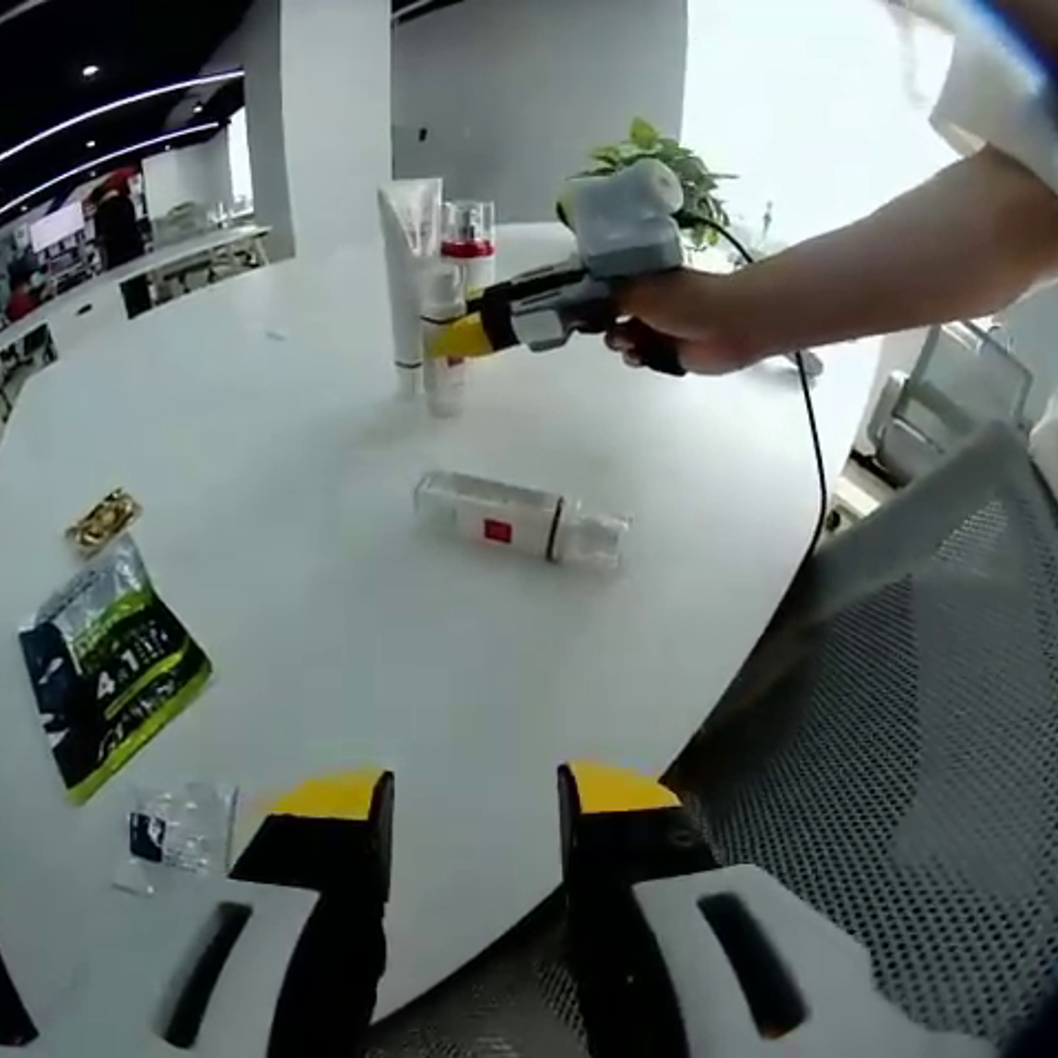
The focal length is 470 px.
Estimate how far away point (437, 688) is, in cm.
20.5
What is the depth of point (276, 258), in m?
2.20
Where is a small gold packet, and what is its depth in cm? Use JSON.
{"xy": [111, 516], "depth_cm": 28.4}
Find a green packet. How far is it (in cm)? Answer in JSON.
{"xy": [117, 666], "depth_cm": 20.1}
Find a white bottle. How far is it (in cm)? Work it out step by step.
Location: (538, 523)
Endpoints: (415, 489), (619, 546)
Apparent span = √((619 − 415)² + (546 − 489)²) = 212 px
True span ≈ 11.8 cm
Depth = focal length × true span / apparent span = 470 × 11.8 / 212 = 26.2 cm
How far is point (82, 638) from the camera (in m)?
0.21
